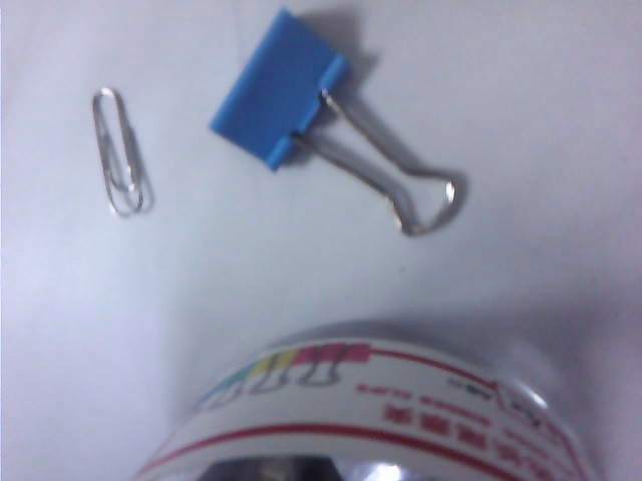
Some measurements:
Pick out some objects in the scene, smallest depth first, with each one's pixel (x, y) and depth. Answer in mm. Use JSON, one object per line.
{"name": "clear plastic container", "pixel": [368, 401], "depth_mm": 74}
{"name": "blue binder clip", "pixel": [268, 111], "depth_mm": 87}
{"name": "silver paper clip", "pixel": [408, 225], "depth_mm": 92}
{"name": "silver paper clip", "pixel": [123, 188], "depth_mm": 104}

